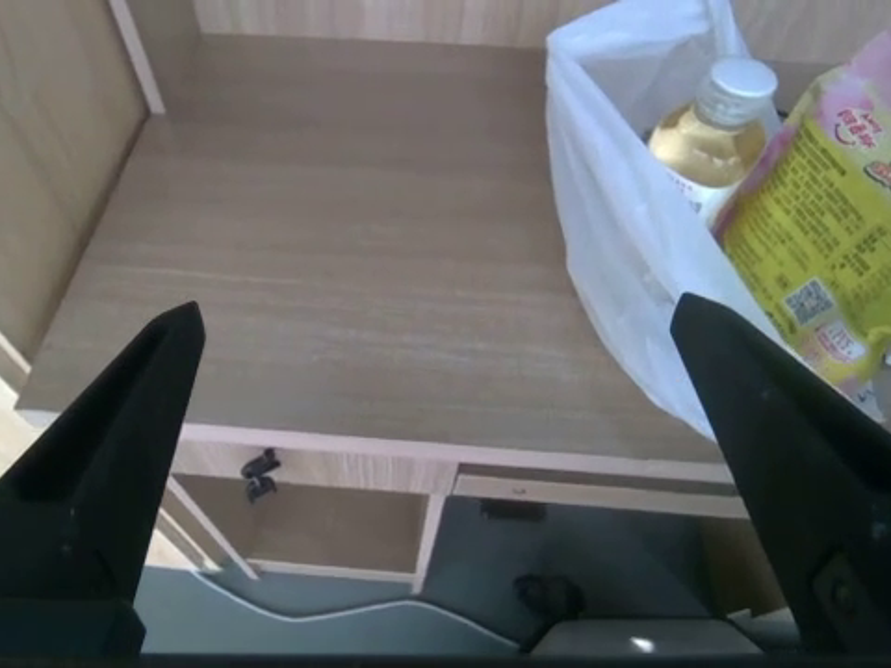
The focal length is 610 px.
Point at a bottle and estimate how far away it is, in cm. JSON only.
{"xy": [706, 141], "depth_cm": 36.0}
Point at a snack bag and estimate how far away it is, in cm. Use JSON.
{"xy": [847, 219], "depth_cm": 33.8}
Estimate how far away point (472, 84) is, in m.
0.62
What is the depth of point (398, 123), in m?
0.58
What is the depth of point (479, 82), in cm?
61.8
